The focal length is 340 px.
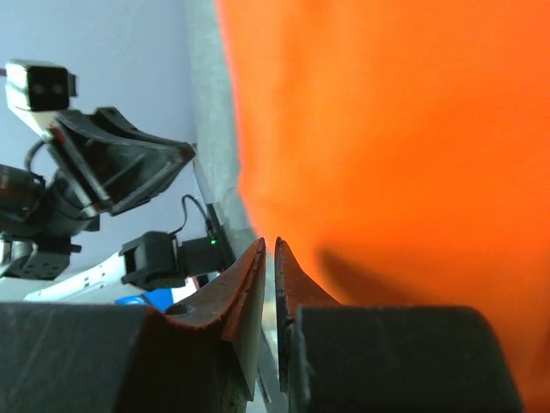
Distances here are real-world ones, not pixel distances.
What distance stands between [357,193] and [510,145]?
6.2 centimetres

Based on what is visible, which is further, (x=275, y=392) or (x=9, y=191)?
(x=275, y=392)

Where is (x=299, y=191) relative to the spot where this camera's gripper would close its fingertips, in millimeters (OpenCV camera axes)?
(15, -26, 33)

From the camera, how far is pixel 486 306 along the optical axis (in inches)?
3.70

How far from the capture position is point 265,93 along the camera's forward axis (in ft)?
0.671

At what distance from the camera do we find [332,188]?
0.153 metres

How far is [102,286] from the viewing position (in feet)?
1.648

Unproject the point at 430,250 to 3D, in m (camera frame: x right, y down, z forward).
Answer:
(0.048, 0.015, 0.109)

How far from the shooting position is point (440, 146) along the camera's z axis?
0.100 meters

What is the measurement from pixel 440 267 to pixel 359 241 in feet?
0.126

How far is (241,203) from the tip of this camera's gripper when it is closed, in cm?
25.7

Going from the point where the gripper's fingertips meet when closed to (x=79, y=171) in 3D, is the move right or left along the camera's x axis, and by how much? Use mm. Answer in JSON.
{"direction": "left", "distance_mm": 175}

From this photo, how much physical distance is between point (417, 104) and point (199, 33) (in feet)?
1.469

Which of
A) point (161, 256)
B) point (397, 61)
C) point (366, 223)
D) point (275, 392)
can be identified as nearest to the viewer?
point (397, 61)

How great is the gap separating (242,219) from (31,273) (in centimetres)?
25.5

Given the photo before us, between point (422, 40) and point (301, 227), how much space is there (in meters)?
0.111

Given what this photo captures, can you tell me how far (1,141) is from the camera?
0.623 meters

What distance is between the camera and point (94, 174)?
0.294 meters

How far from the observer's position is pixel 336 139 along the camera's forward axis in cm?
14.4

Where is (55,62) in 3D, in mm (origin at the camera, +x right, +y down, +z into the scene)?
(-389, -245, 572)

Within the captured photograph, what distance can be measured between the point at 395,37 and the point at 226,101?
0.300 m

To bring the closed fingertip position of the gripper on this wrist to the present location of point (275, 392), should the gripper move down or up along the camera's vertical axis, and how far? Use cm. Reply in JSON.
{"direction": "down", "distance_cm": 20.6}

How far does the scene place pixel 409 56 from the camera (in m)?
0.104

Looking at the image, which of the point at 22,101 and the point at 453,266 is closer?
the point at 453,266

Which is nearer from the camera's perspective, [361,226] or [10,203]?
[361,226]

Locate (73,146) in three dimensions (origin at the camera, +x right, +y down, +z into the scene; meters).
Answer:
(-0.182, -0.051, 0.292)

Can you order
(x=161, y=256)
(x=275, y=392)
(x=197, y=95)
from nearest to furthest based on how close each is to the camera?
(x=275, y=392) < (x=161, y=256) < (x=197, y=95)
